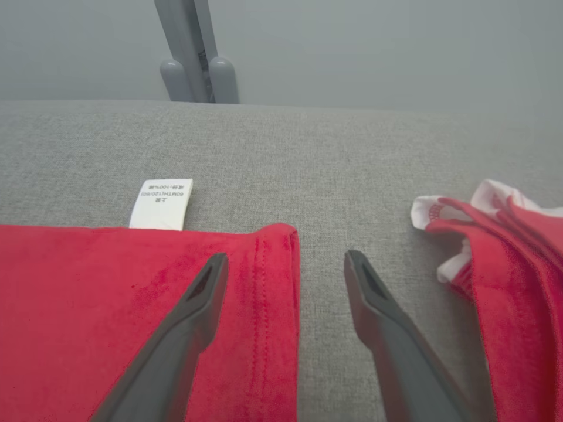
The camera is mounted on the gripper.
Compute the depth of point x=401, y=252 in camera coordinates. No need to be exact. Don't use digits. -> One hundred thirty-five millimetres.
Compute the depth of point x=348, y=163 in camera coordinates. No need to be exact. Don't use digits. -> One hundred seventy-three millimetres.
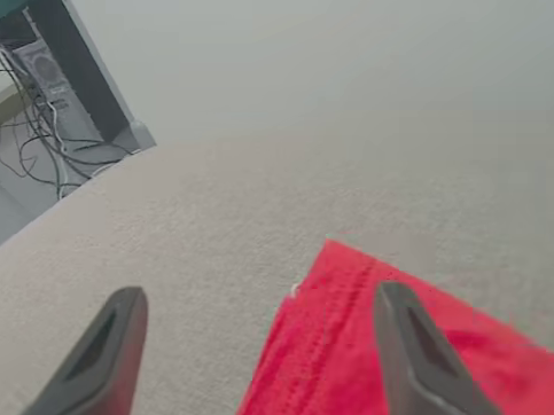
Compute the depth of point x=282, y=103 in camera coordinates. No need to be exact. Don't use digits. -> Eight hundred twenty-one millimetres.
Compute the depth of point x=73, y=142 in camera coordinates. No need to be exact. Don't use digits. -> One thousand six hundred sixty-five millimetres.
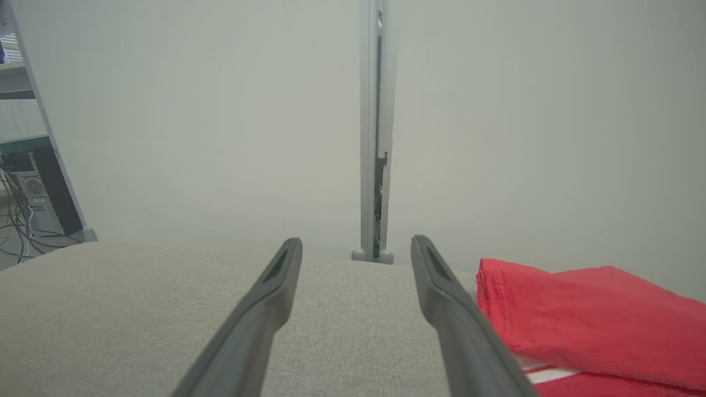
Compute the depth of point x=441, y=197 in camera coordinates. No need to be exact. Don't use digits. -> Six hundred forty-three millimetres.
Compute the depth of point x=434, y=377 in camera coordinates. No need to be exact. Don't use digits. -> Two hundred thirty-three millimetres.
